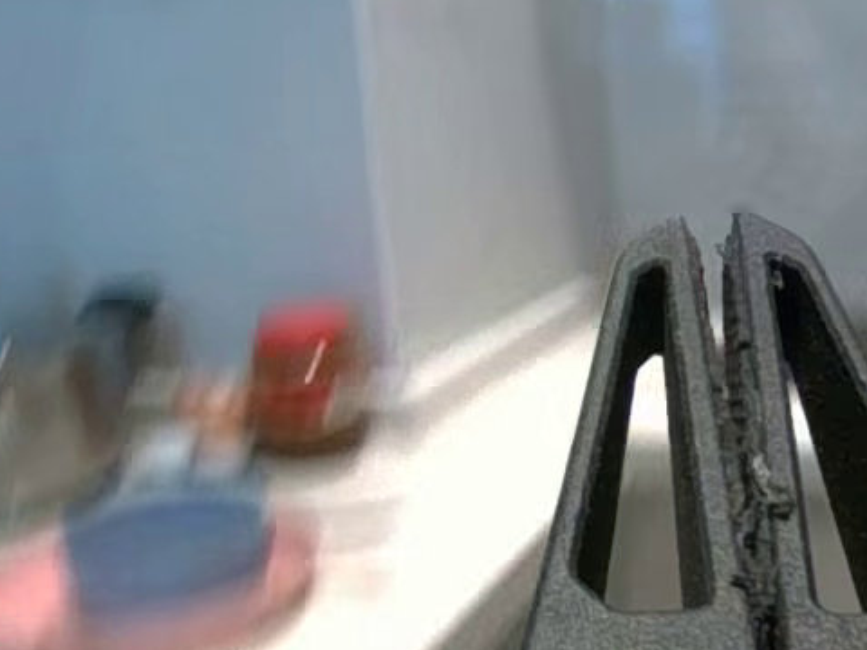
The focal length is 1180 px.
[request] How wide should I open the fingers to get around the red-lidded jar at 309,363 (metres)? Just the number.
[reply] 0.089
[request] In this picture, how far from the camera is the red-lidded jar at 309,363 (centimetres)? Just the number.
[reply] 91.3
